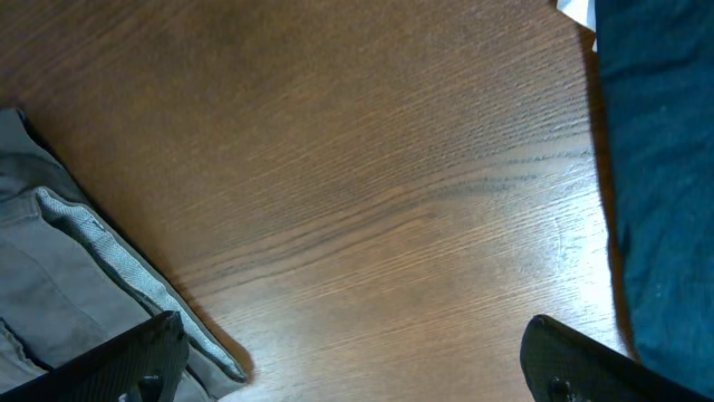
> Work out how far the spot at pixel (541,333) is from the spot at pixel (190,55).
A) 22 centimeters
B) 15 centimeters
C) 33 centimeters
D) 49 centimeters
A)
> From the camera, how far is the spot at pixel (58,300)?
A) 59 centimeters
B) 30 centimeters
B)
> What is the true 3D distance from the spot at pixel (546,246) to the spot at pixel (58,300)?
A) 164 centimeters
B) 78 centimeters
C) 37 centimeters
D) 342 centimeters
C)
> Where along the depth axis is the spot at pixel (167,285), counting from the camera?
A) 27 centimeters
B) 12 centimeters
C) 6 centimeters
A)
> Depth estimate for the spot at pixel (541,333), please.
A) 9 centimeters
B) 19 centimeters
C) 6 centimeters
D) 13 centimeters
A)
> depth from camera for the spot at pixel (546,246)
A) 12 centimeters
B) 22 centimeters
B)
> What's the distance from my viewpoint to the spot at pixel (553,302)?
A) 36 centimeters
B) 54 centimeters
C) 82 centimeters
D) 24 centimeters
D)
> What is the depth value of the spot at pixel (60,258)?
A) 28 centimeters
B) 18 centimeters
A)
